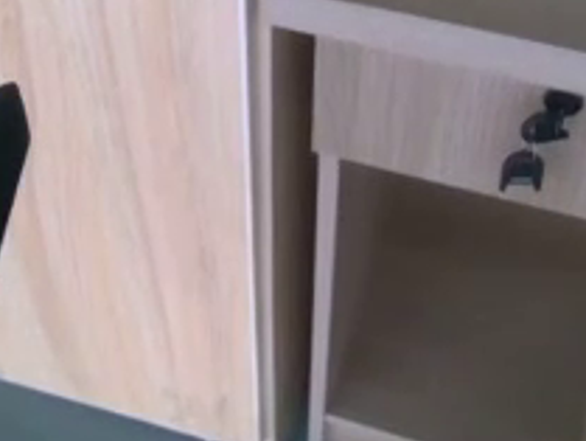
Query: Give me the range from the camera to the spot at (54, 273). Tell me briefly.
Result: 33.2in from the camera.
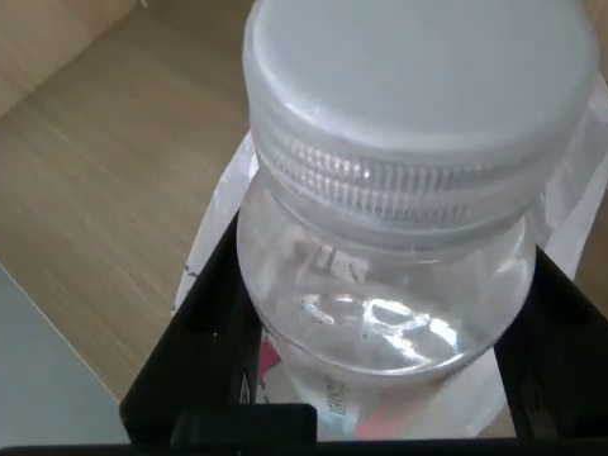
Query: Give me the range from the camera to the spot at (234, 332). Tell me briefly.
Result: 3.1in from the camera.
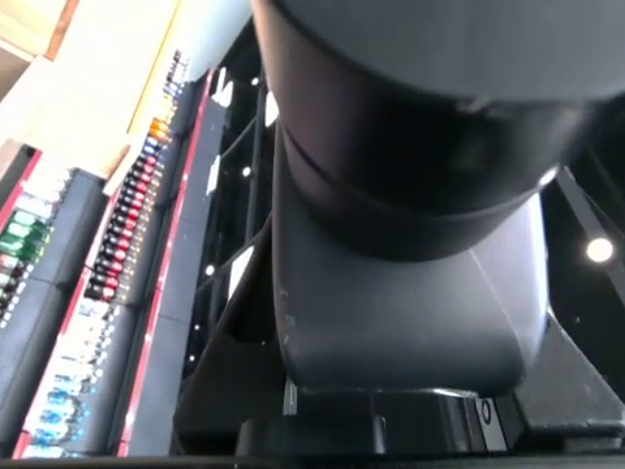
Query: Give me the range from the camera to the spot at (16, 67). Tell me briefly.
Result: 27.7in from the camera.
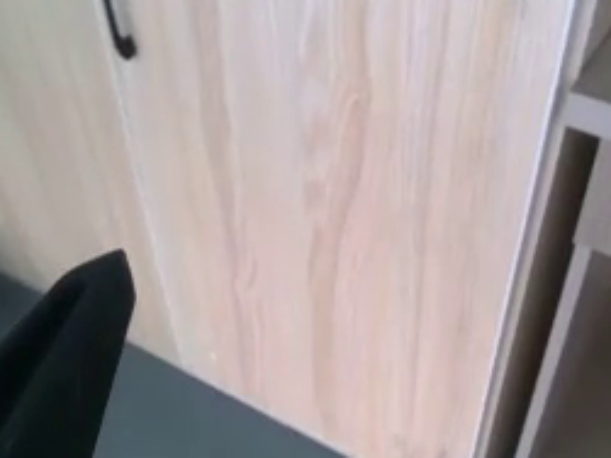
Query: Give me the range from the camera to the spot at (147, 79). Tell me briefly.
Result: 32.8in from the camera.
